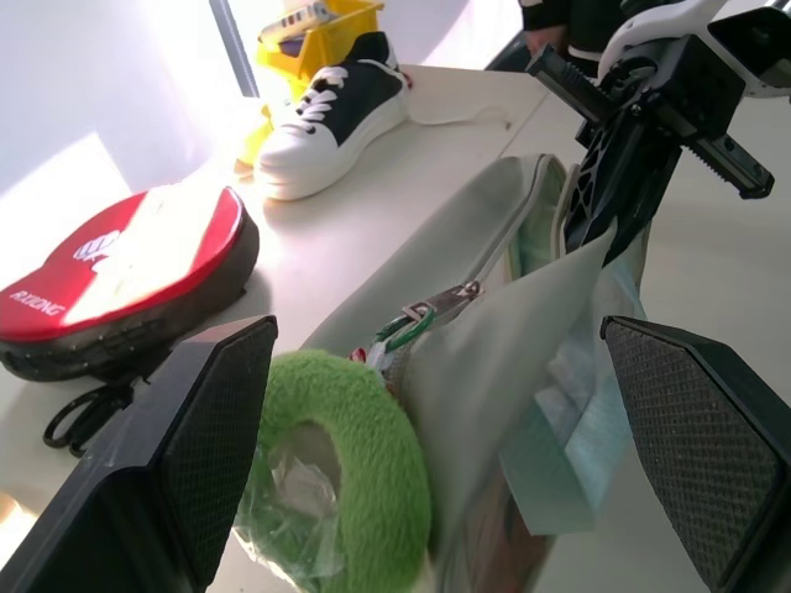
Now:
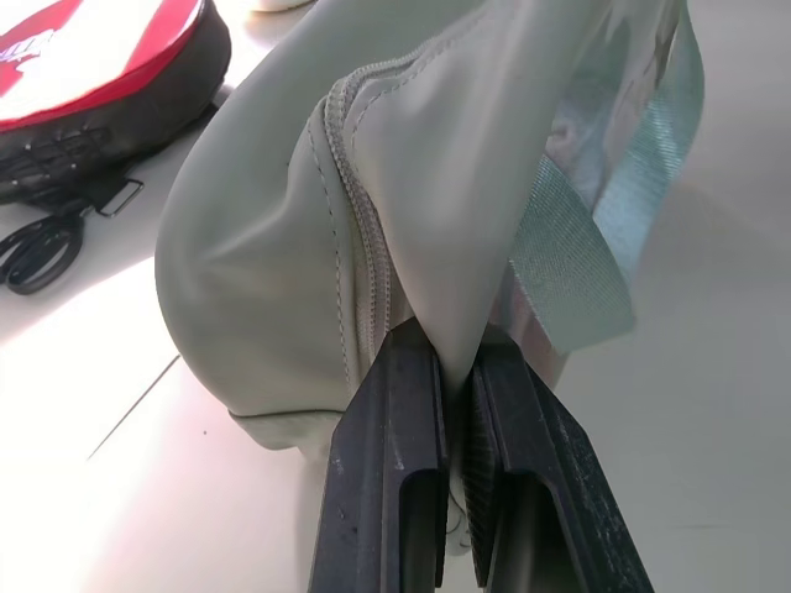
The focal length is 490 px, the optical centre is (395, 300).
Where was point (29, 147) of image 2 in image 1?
[101, 338]
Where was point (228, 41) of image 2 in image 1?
[257, 238]
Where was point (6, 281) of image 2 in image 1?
[68, 446]
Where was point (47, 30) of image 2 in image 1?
[114, 231]
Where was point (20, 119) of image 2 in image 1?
[99, 317]
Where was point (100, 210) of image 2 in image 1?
[146, 379]
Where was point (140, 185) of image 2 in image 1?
hidden
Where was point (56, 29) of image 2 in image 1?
[121, 230]
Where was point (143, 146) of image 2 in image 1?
[188, 328]
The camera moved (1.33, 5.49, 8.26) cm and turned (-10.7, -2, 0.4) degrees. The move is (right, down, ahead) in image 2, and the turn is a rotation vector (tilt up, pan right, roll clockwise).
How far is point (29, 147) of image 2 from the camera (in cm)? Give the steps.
In image 1: (101, 338)
Lens distortion: too large to triangulate
Estimated depth ≈ 29.7 cm
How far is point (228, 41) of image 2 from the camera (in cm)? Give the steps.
In image 1: (257, 238)
Lens distortion: small
Without the rotation = (257, 238) rotated by (10.7, 2, -0.4) degrees = (269, 144)
Parallax in y = 144 - 41 = 103 px
Pixels from centre = 144 - 300 = -156 px
Depth = (focal length × move down - pixels from centre × move ahead) / parallax = (490 × 5.49 - (-156) × 8.26) / 103 = (2690.1 - (-1288.56)) / 103 = 3978.66 / 103 = 38.6 cm
